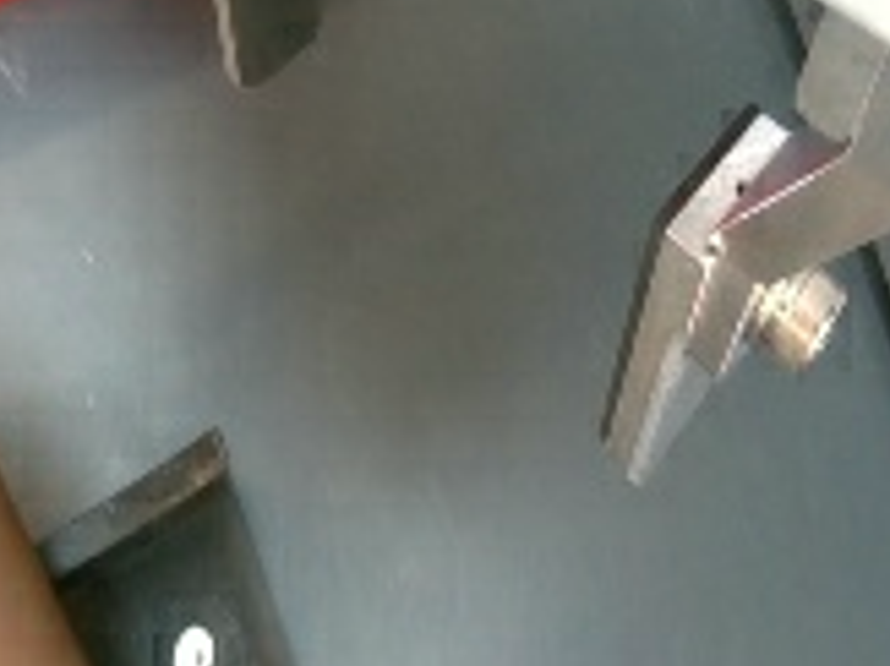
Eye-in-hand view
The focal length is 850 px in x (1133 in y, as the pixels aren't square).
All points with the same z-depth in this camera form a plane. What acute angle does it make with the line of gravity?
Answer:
about 72 deg
